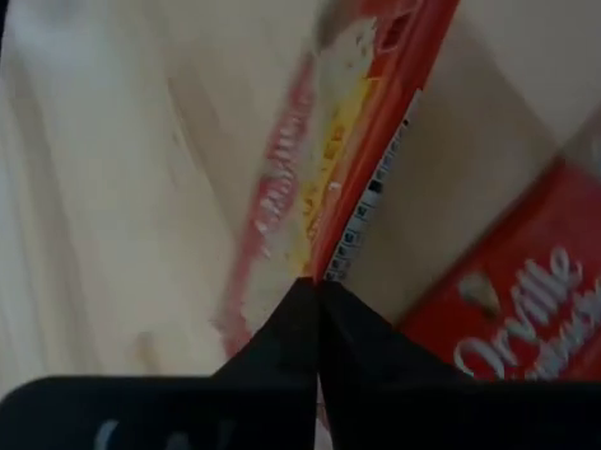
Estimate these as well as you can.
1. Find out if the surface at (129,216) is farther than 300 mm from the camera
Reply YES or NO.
NO
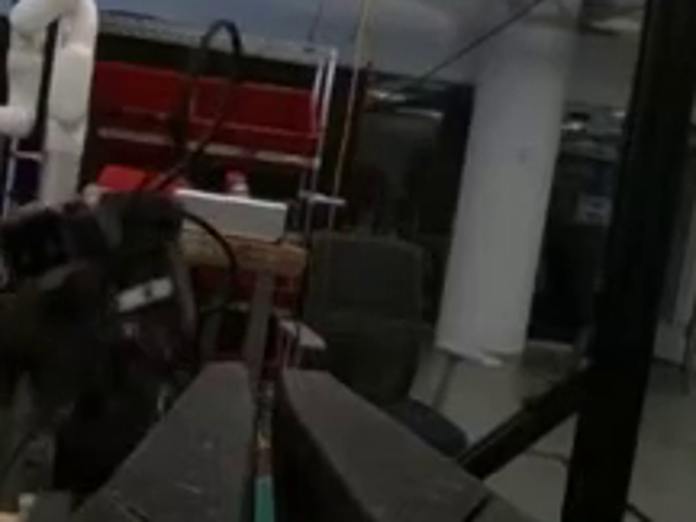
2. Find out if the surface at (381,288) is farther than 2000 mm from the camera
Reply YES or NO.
YES
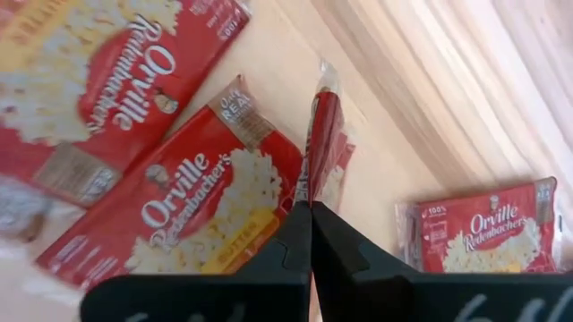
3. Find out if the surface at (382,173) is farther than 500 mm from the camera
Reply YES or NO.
NO
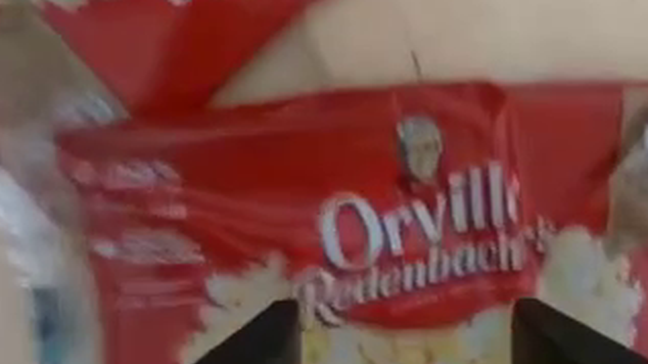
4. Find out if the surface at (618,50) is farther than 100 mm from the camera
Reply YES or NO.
YES
